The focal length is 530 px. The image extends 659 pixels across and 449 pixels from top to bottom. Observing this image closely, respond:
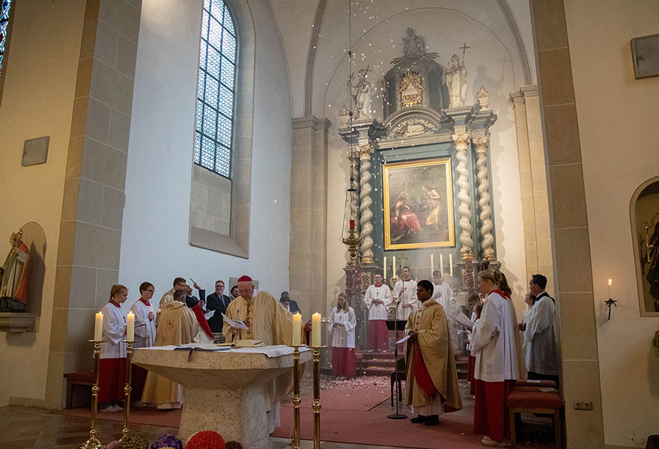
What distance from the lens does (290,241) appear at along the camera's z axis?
13031mm

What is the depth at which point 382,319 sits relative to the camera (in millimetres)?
11195

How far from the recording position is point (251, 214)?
1123 centimetres

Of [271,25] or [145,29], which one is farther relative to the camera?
[271,25]

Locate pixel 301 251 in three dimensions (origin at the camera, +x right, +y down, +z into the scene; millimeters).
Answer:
(-676, 640, 12852)

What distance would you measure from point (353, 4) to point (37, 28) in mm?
7964

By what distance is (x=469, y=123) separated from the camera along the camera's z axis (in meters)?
12.1

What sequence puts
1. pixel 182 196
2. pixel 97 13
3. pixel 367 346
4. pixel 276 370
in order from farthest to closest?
pixel 367 346
pixel 182 196
pixel 97 13
pixel 276 370

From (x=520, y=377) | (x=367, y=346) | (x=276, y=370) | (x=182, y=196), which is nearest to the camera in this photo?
(x=276, y=370)

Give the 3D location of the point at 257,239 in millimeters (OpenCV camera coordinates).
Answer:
(-1556, 314, 11492)

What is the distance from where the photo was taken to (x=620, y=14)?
5375mm

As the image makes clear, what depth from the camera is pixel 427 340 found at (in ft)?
18.8

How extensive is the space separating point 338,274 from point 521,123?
214 inches

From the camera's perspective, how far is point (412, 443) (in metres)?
4.94

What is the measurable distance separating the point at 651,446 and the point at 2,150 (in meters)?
8.36

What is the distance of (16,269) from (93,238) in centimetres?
96

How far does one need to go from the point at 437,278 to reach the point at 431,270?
25.6 inches

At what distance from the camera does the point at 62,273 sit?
657 centimetres

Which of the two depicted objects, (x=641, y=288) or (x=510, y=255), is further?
(x=510, y=255)

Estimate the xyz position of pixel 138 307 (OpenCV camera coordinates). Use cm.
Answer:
(-248, 108, 693)

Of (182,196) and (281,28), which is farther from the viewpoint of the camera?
(281,28)

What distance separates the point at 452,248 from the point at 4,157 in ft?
28.4

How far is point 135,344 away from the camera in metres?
7.09
